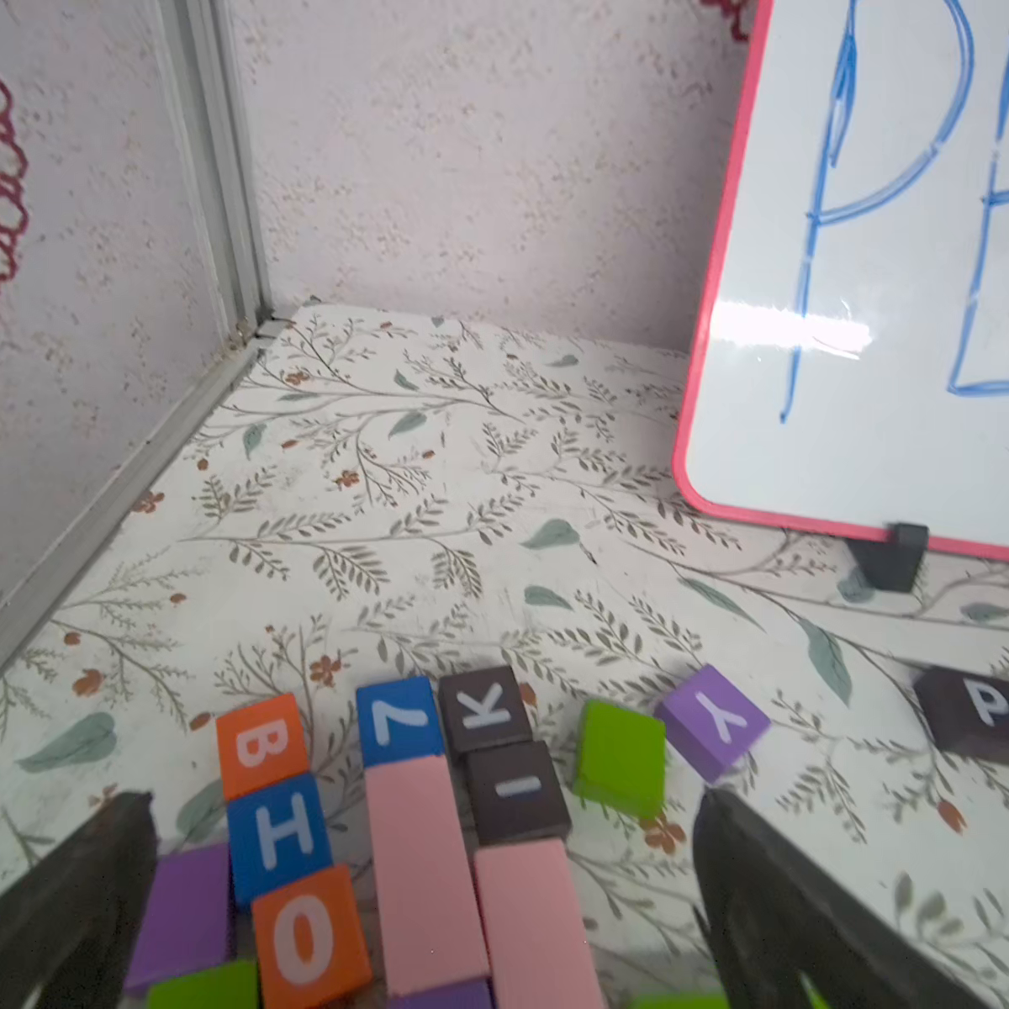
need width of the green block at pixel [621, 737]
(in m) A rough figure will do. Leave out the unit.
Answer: 0.03
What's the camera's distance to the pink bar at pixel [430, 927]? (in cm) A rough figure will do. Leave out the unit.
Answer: 17
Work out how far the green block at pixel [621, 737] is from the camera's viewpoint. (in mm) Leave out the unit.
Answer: 207
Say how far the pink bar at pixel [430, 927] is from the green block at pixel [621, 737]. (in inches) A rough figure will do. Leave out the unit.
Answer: 3
